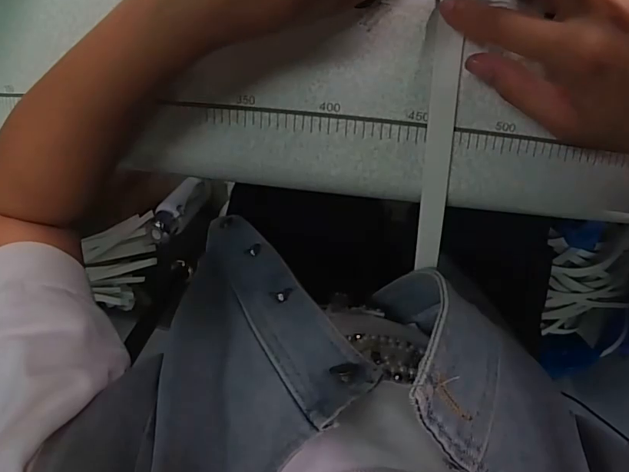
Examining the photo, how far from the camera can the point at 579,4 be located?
153mm

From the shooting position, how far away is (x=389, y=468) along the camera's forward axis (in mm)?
243

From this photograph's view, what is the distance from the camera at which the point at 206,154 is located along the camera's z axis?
0.943ft

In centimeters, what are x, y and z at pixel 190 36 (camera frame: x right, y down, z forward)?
(-5.9, -8.4, 19.1)

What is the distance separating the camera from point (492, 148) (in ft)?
0.82

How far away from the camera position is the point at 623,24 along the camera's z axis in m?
0.15

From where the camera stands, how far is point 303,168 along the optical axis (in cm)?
28.0

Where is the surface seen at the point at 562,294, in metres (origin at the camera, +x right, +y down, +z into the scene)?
(0.447, 0.118, 0.777)

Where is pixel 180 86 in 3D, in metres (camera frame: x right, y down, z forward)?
(-0.085, -0.085, 0.267)

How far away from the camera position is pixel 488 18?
18.2cm

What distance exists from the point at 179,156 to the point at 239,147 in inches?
1.73

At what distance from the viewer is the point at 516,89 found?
7.91 inches

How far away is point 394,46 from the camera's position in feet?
0.77
